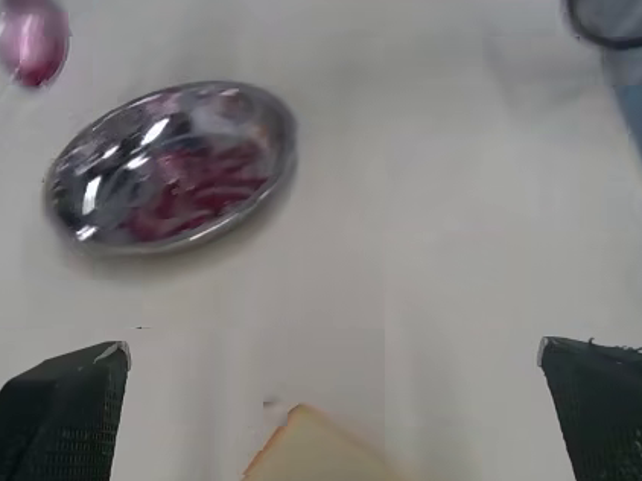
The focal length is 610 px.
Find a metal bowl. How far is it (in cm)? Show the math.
Pixel: (174, 168)
Edge pixels: (56, 222), (291, 115)
Span in the image = √((291 - 56)² + (222 - 115)²) = 258 px
Actual span ≈ 13.3 cm
Distance from the camera = focal length · actual span / span in the image = 610 · 13.3 / 258 = 31.4 cm
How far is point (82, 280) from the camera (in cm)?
30.5
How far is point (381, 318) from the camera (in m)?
0.25
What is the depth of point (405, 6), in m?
0.42
